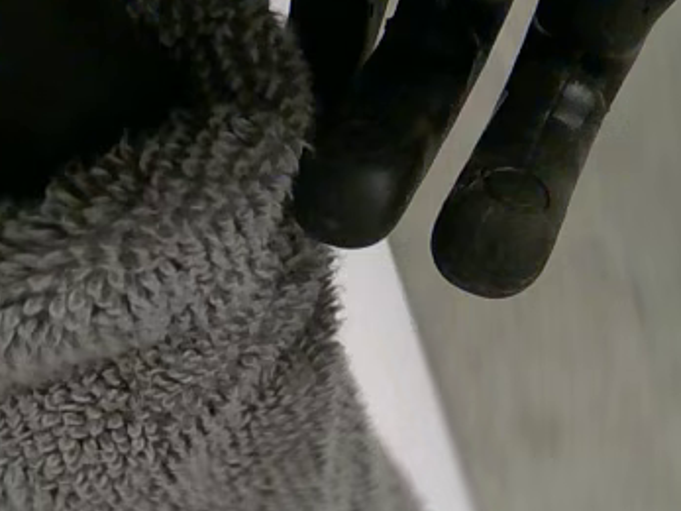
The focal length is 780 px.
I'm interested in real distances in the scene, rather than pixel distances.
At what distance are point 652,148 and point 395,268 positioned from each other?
0.21 meters

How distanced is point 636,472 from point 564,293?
14.1cm

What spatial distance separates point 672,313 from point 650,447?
3.86 inches

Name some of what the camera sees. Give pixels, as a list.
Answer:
- towel (18, 476)

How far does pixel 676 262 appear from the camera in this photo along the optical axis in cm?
59.1

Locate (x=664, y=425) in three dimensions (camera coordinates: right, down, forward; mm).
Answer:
(232, 123, 582)

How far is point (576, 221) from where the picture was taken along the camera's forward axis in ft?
2.04

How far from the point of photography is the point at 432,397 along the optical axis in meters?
0.64

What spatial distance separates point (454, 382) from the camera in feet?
2.11

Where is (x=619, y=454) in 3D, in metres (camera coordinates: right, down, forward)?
(0.204, 0.148, 0.591)

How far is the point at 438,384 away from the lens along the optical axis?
0.65 meters

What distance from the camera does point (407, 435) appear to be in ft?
1.84

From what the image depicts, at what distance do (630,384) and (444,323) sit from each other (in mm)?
146

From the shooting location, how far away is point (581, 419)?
603 millimetres

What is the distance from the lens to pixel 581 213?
620 mm
